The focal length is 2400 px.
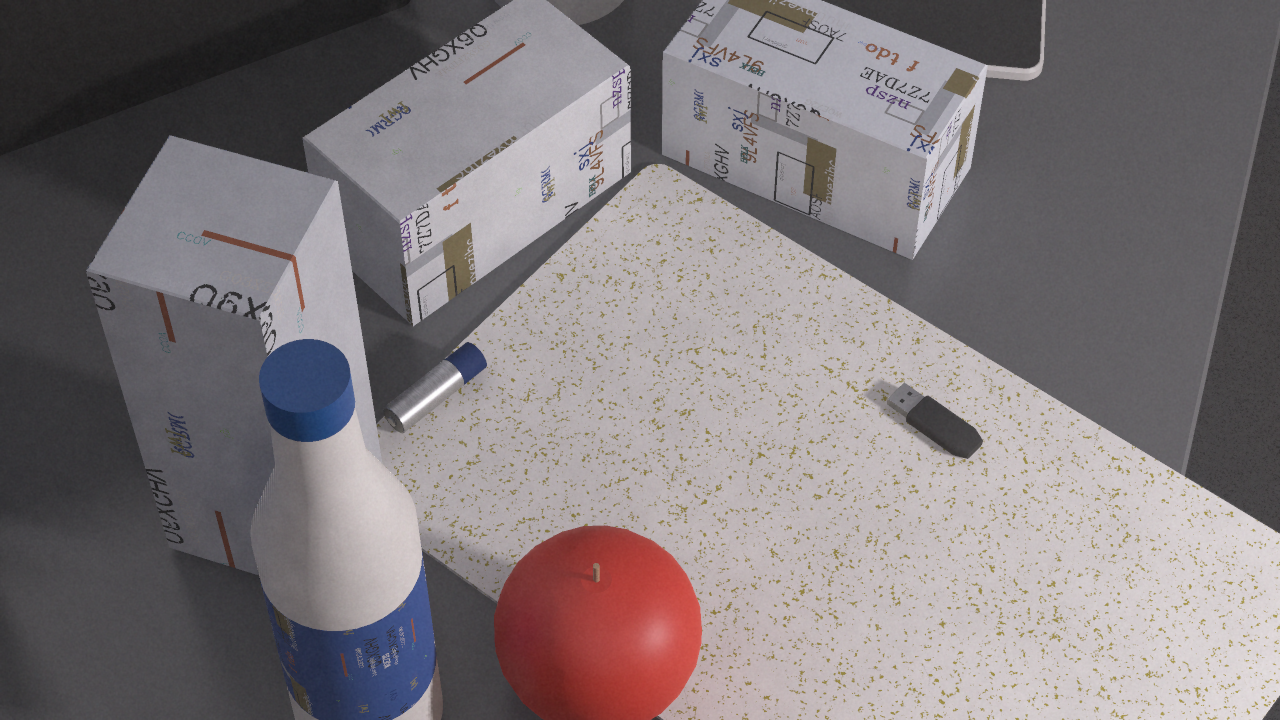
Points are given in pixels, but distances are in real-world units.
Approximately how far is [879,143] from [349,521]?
0.346 meters

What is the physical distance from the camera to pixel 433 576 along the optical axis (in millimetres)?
1014

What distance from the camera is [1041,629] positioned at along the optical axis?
0.995m

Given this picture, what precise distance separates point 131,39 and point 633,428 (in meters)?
0.294

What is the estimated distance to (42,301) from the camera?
110.0 centimetres

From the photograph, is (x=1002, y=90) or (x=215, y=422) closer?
(x=215, y=422)

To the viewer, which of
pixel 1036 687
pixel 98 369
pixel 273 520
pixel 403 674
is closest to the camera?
pixel 273 520

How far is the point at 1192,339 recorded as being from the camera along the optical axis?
3.565 ft

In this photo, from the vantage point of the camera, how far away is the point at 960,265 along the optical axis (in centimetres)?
111.2

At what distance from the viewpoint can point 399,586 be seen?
86.4cm

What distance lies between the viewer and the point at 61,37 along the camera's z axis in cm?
106.6

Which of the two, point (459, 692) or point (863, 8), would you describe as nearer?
point (459, 692)

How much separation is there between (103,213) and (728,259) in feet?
0.968

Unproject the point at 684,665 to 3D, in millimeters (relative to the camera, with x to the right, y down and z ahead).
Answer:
(17, 119, 932)

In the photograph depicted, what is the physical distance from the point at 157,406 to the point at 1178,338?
0.460 meters

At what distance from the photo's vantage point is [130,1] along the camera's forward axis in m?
1.064

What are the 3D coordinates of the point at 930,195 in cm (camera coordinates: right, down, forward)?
(13.2, -7.5, 109.1)
